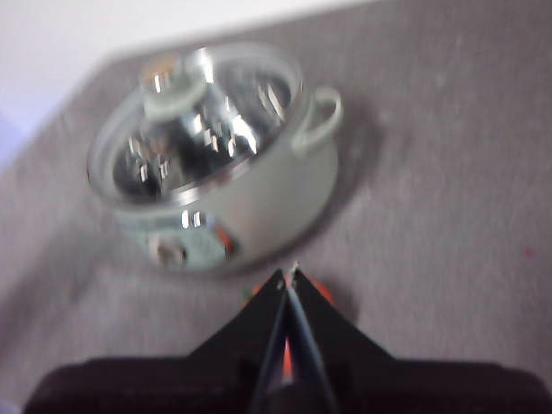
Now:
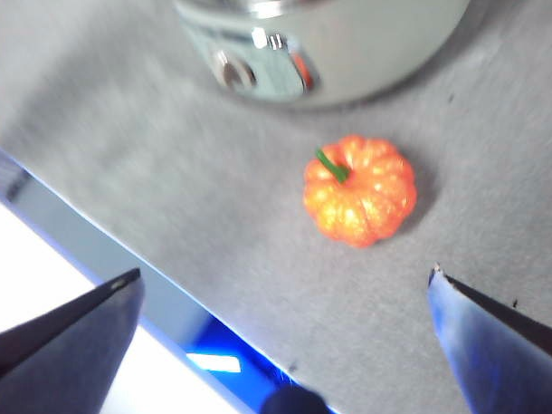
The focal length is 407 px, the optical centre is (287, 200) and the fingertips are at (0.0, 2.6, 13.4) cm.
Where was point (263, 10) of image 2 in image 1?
[186, 197]
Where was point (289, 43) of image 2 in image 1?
[208, 217]
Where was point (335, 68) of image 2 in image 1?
[247, 230]
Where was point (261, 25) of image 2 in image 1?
[185, 209]
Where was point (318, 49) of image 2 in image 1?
[233, 218]
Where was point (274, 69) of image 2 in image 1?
[200, 242]
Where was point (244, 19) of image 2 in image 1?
[172, 208]
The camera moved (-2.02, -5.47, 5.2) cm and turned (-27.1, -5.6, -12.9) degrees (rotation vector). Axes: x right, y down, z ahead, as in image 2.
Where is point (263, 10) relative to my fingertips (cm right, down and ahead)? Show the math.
Same point in image 1: (186, 197)
Lens distortion: small
Without the rotation = (186, 197) rotated by (27.1, 5.6, 12.9) degrees = (244, -30)
Parallax in y = -30 - 10 = -40 px
Pixels from centre = -30 - 200 = -230 px
Depth = (focal length * move down - pixels from centre * move ahead) / parallax = (407 * (-5.47) - (-230) * 5.2) / (-40) = (-2226.29 - (-1196)) / (-40) = -1030.29 / (-40) = 25.8 cm
Right of the camera = (x - centre x) * depth / focal length = (263 - 287) * 25.8 / 407 = -1.5 cm
Down from the camera = (y - centre y) * depth / focal length = (10 - 200) * 25.8 / 407 = -12.0 cm
From the fingertips = (right, down, depth) - fingertips = (-1.5, -12.0, 25.8) - (0.0, 2.6, 13.4) = (-1.5, -14.6, 12.4) cm
Between the fingers? no
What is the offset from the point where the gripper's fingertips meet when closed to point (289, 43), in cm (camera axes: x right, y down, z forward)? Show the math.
Same point in image 1: (208, 217)
Lens distortion: small
Without the rotation = (208, 217) rotated by (27.1, 5.6, 12.9) degrees = (264, -1)
Parallax in y = -1 - 43 = -44 px
Pixels from centre = -1 - 200 = -201 px
Depth = (focal length * move down - pixels from centre * move ahead) / parallax = (407 * (-5.47) - (-201) * 5.2) / (-44) = (-2226.29 - (-1045.2)) / (-44) = -1181.09 / (-44) = 26.8 cm
Right of the camera = (x - centre x) * depth / focal length = (289 - 287) * 26.8 / 407 = 0.1 cm
Down from the camera = (y - centre y) * depth / focal length = (43 - 200) * 26.8 / 407 = -10.3 cm
From the fingertips = (right, down, depth) - fingertips = (0.1, -10.3, 26.8) - (0.0, 2.6, 13.4) = (0.1, -12.9, 13.4) cm
Between the fingers? no
